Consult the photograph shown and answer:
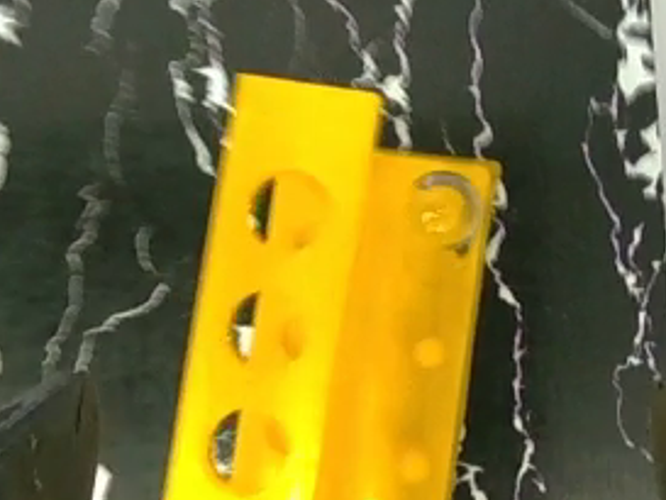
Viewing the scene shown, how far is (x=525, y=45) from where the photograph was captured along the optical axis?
345 mm

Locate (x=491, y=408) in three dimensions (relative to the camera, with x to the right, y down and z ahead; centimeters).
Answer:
(5.6, 5.5, 33.1)

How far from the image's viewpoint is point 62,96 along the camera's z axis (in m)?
0.360

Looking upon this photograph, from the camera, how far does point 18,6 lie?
1.199 feet

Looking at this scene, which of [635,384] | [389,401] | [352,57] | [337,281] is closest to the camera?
[337,281]

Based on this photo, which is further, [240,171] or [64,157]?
[64,157]

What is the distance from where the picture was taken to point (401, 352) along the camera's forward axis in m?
0.276

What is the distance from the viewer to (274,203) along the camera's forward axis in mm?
255

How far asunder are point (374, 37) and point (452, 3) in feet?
0.102

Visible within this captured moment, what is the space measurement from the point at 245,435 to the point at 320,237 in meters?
0.055

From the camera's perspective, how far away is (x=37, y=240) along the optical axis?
35.4 cm

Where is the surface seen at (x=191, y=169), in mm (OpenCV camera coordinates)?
(-51, -29, 352)

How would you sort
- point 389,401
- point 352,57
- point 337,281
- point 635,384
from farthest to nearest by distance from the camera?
1. point 352,57
2. point 635,384
3. point 389,401
4. point 337,281

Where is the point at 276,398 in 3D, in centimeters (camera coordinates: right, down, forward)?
(-1.4, 3.9, 24.8)

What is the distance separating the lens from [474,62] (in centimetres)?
34.6

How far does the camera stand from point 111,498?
0.341 metres

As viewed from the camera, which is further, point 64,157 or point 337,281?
point 64,157

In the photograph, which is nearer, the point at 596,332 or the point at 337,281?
the point at 337,281

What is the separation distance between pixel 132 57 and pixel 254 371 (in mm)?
159

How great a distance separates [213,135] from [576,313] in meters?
0.145

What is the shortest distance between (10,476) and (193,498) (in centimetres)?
13.5

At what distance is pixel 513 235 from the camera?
0.338 metres

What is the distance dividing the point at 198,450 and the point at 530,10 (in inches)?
7.88
